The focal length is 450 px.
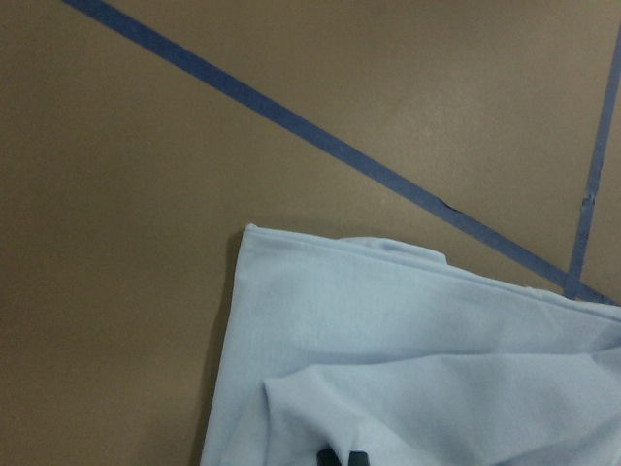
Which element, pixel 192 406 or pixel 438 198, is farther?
pixel 438 198

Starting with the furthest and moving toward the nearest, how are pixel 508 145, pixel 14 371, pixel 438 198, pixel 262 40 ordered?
pixel 508 145 → pixel 438 198 → pixel 262 40 → pixel 14 371

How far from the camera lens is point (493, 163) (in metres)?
0.267

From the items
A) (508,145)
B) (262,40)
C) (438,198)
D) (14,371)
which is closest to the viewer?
(14,371)

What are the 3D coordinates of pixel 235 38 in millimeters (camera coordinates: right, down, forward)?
(-37, -97, 223)

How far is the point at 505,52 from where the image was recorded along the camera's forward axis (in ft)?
0.933

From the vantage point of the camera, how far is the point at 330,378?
201 mm

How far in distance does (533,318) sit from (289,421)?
0.150m

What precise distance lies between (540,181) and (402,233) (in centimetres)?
10.8

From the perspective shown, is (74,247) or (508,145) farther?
(508,145)

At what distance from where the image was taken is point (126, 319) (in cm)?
18.6

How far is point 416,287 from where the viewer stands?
0.227m

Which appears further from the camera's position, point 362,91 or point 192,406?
point 362,91

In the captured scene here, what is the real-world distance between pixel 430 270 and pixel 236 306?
0.100m

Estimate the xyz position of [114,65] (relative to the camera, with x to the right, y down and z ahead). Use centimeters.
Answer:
(-8.7, -7.6, 20.0)

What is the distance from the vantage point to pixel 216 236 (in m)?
0.204

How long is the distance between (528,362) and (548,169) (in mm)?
121

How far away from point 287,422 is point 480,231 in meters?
0.150

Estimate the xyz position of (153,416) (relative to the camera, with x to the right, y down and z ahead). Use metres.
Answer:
(-0.064, 0.074, 0.184)

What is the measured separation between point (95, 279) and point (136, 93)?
84 mm

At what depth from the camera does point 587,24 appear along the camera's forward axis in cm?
31.6

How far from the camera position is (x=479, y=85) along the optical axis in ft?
0.895

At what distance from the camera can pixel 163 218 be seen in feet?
0.647
